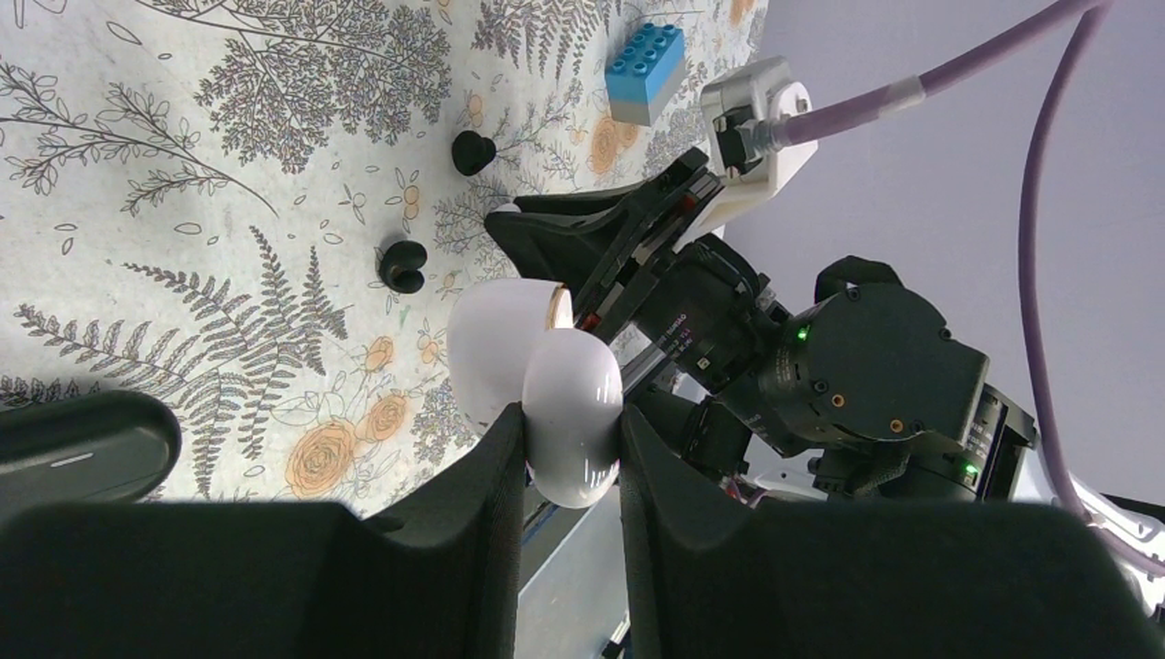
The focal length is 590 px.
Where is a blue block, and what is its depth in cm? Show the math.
Location: (649, 61)
Endpoints: (625, 48), (665, 80)
Size in pixels = √((665 - 625)² + (80 - 48)²) = 51 px
Real size ≈ 3.6 cm
Distance from the camera = focal length × real size / size in pixels = 590 × 3.6 / 51 = 41.6 cm
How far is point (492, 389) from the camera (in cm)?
14.3
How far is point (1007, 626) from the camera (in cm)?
3.0
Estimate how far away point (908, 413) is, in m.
0.203
